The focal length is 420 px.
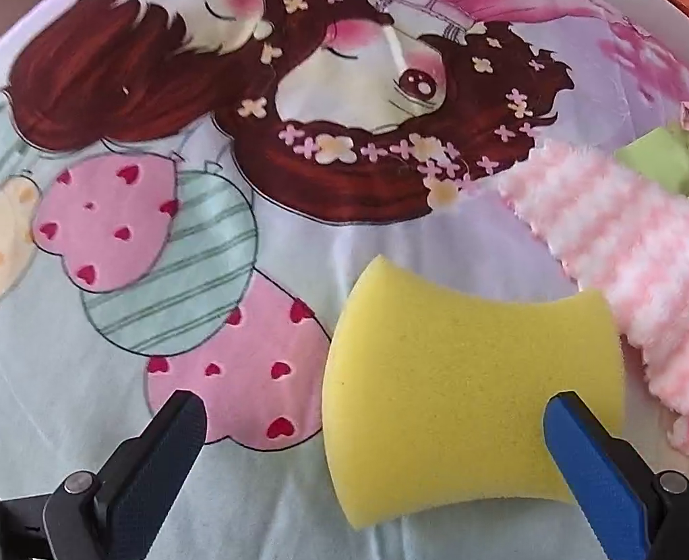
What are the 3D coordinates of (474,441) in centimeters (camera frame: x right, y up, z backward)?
(3.5, -4.4, -10.2)

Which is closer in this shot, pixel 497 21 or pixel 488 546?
pixel 488 546

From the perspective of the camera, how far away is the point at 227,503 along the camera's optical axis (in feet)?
0.384

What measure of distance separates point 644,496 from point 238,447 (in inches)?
4.51

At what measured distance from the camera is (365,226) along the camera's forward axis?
0.153 meters

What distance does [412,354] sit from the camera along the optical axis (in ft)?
0.352

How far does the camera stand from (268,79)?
0.175 m

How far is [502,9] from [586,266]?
0.653 feet

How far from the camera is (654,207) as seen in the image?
153mm

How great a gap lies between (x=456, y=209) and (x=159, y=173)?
0.121 meters

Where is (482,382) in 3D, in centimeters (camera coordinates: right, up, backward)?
(3.7, -2.8, -10.7)

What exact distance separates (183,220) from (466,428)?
12.0 cm

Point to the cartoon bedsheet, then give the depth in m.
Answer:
(118, 247), 0.139 m

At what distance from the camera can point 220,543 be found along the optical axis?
11.2cm

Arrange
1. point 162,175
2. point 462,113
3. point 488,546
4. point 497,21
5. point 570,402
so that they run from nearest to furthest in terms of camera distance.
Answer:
1. point 570,402
2. point 488,546
3. point 162,175
4. point 462,113
5. point 497,21

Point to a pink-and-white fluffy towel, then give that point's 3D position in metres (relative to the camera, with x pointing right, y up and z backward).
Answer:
(644, 274), at (0.126, 0.002, -0.142)

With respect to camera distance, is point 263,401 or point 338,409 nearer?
point 338,409

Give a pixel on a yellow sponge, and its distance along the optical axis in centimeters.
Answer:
(476,395), 10.6 centimeters

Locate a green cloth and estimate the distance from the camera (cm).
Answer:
(665, 159), 17.6 cm

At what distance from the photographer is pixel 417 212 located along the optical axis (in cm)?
15.8

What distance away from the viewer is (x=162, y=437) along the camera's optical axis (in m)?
0.087
